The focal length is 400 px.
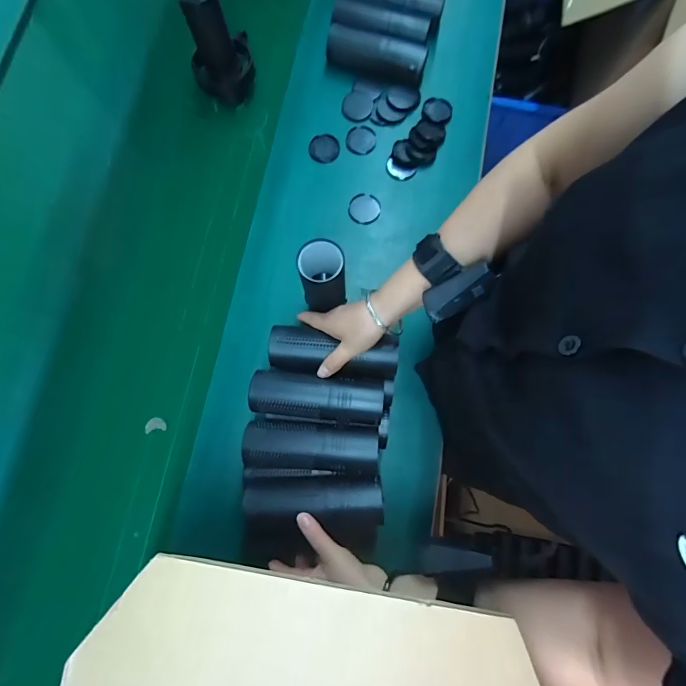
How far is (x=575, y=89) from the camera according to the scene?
1.03 metres

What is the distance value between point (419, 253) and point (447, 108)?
40.5cm

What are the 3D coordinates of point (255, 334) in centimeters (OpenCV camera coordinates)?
(-14.9, -1.5, 69.4)

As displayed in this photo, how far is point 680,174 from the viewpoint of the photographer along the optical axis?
0.18 metres

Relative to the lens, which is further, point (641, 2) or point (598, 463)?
point (641, 2)

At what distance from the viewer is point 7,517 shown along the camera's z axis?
74.9cm

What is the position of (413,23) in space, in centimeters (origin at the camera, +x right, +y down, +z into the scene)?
(11.9, -53.3, 65.2)

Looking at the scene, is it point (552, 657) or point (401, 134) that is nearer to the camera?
point (552, 657)

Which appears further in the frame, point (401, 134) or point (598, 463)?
point (401, 134)

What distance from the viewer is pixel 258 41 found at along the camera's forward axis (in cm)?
73.7

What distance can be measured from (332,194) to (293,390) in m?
0.33

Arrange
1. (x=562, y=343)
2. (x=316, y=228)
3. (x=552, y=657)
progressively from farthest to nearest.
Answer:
(x=316, y=228)
(x=552, y=657)
(x=562, y=343)

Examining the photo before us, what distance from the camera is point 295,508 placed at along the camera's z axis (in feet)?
1.54

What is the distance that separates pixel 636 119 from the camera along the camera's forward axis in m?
0.29

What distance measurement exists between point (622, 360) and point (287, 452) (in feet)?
1.21

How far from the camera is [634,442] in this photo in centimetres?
18.4

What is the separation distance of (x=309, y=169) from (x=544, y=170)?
0.38 metres

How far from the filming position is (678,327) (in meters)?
0.17

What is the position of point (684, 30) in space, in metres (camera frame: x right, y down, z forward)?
(0.214, -0.195, 0.241)

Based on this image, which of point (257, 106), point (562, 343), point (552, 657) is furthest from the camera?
point (257, 106)

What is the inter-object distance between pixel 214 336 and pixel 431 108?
68.4 centimetres

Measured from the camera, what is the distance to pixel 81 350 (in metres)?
0.90

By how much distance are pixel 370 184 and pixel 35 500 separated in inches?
33.49
